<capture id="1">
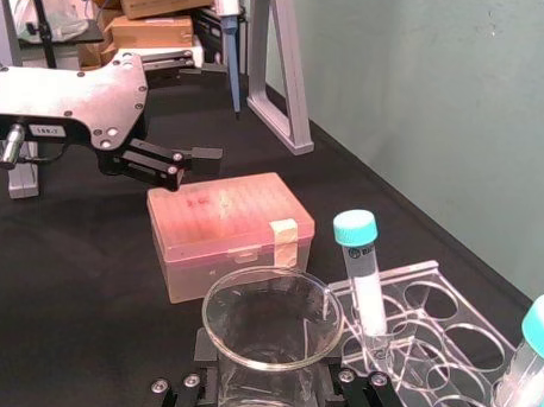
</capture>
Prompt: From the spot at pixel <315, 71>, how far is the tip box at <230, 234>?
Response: 42 inches.

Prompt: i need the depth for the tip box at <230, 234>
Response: 13 inches.

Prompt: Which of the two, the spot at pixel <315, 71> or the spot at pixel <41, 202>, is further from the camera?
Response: The spot at pixel <315, 71>.

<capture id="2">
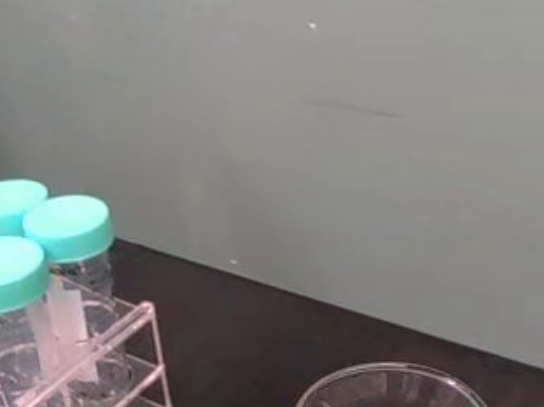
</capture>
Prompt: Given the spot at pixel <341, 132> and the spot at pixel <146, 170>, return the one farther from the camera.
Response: The spot at pixel <146, 170>.

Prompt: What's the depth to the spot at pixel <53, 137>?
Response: 42 inches.

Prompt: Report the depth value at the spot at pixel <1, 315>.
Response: 10 inches.

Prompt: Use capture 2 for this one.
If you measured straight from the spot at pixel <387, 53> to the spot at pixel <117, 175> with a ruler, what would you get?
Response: 19 inches.

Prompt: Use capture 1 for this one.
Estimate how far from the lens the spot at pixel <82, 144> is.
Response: 11 inches.

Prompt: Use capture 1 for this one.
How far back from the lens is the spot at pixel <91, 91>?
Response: 11 inches.

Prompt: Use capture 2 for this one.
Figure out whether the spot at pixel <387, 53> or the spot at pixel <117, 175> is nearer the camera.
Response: The spot at pixel <387, 53>.

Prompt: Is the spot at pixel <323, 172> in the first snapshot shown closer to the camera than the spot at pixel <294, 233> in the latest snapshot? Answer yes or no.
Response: Yes.

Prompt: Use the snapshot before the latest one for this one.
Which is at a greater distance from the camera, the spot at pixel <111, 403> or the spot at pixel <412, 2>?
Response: The spot at pixel <412, 2>.

